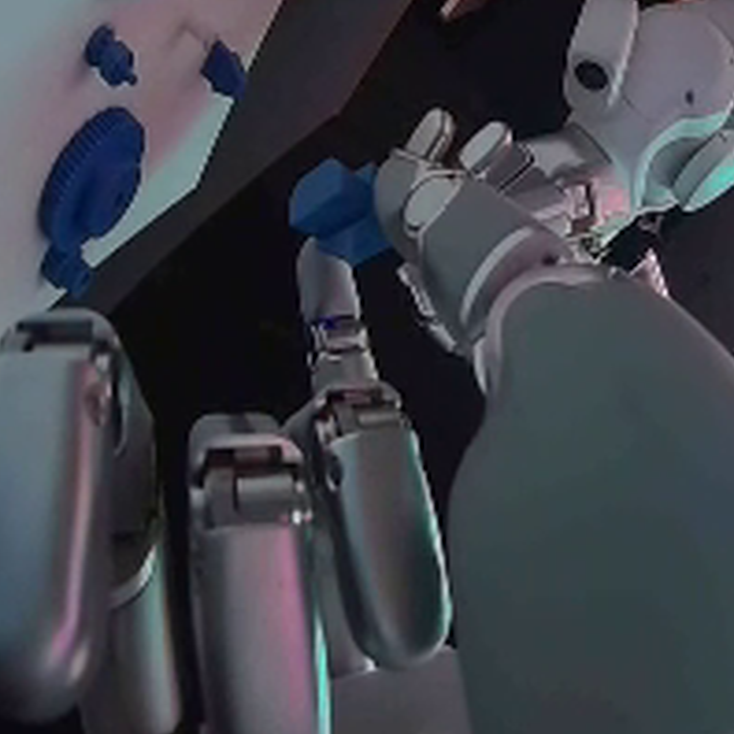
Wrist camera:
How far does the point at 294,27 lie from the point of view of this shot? 35.5 cm
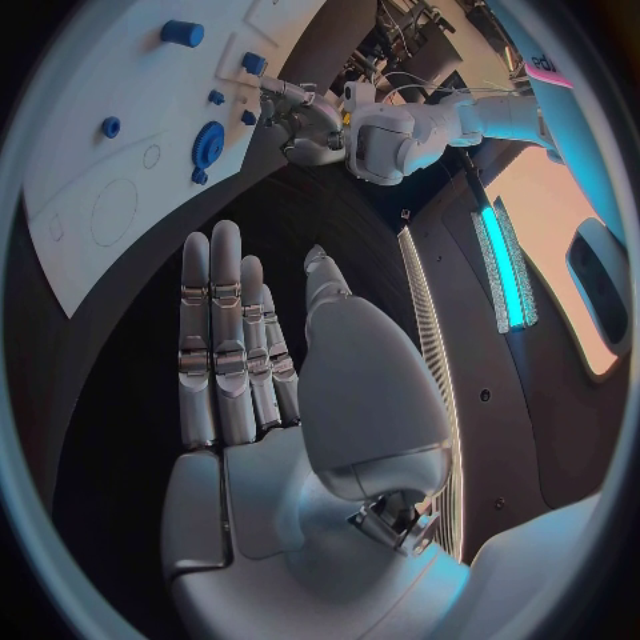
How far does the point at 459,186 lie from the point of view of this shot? 176.3 cm
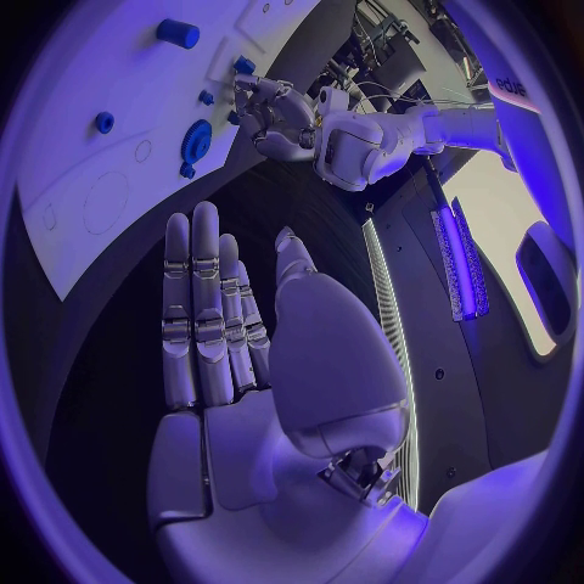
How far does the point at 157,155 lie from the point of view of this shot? 14.0 cm
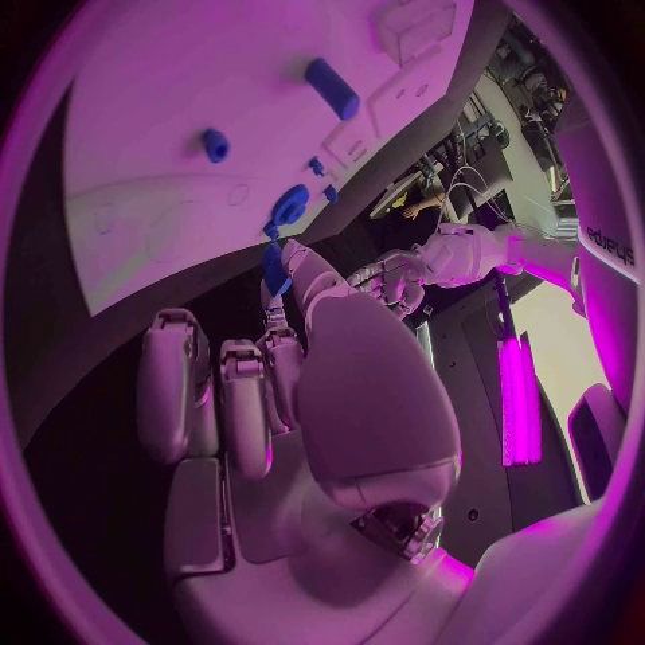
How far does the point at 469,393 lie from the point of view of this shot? 140.7 cm
